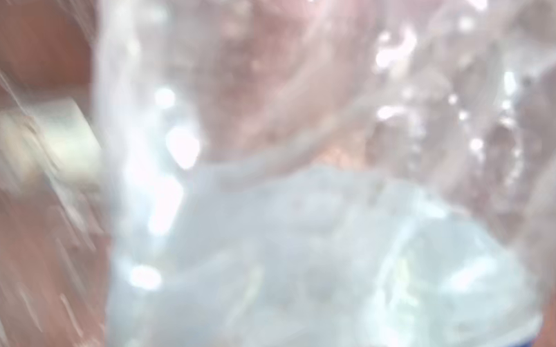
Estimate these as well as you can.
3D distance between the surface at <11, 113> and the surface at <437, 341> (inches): 21
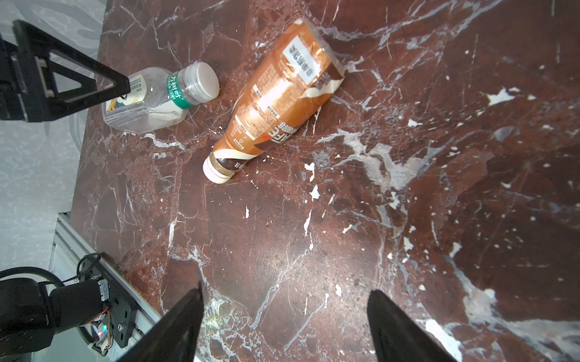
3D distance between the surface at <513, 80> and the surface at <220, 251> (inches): 11
